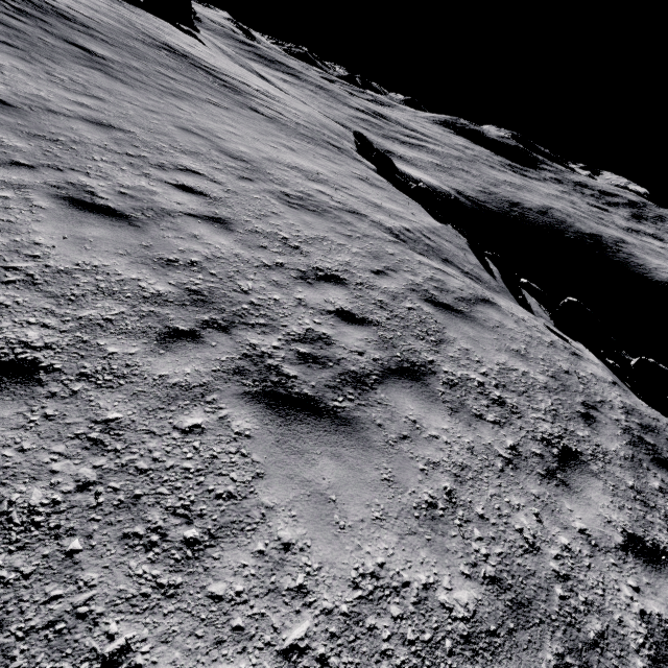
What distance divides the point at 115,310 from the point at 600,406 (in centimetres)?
710

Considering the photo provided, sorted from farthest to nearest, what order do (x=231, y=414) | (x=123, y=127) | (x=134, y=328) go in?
(x=123, y=127), (x=134, y=328), (x=231, y=414)

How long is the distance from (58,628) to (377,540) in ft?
6.33

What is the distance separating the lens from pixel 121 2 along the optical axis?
89.1 ft

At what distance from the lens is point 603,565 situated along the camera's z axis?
123 inches

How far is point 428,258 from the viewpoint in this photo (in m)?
8.76

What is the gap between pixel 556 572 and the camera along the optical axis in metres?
2.89

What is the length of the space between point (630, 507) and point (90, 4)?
99.8 ft

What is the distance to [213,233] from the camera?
210 inches

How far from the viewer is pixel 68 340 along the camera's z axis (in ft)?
9.61

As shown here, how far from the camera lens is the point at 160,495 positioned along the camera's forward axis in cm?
228

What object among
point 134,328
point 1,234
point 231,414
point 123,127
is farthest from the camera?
point 123,127

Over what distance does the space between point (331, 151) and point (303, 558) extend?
623 inches

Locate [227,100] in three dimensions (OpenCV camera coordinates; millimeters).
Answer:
(-4685, -10215, 14625)

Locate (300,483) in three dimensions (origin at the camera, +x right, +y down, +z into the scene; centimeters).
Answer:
(-27, 120, 269)

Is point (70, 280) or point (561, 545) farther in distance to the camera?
point (70, 280)

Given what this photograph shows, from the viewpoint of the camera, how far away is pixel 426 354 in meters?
4.82

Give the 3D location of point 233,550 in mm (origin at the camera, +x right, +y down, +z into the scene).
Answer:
(-658, 1415, 2182)

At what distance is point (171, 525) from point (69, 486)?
0.69 meters

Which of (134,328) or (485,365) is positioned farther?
(485,365)

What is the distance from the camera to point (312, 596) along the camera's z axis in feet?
7.04

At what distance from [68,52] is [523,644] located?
1671 cm

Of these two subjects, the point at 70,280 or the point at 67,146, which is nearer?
the point at 70,280
